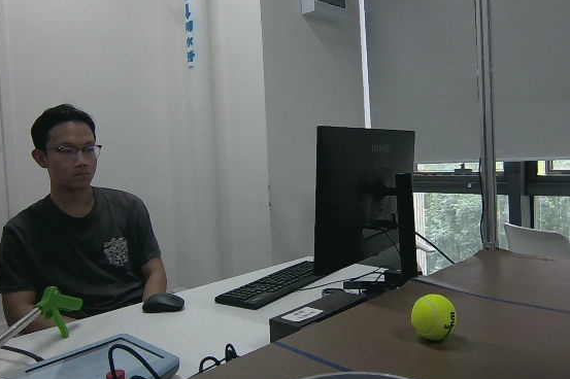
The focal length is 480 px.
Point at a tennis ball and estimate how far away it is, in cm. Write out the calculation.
Location: (434, 313)
Edges: (417, 332), (449, 300)
Apparent size = √((449 − 417)² + (332 − 300)²) = 45 px
Real size ≈ 6.9 cm
Distance from the camera = focal length × real size ÷ apparent size = 480 × 6.9 ÷ 45 = 73.6 cm
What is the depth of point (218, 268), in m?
2.564
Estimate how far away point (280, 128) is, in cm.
242.3
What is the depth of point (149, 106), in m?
2.550
